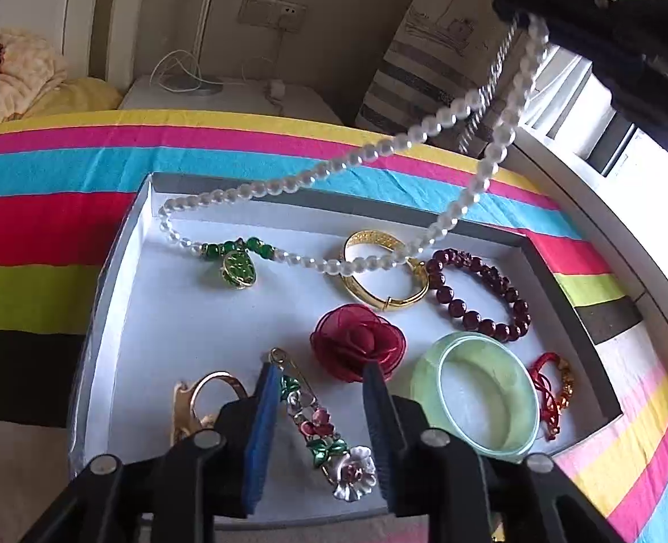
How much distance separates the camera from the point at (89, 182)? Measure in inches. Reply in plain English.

In this image, the depth of the point at (89, 182) is roughly 7.7 inches.

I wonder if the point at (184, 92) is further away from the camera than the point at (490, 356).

Yes.

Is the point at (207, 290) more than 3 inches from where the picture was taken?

Yes.

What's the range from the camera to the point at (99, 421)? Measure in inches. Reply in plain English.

From the lens, the point at (99, 421) is about 3.8 inches away.

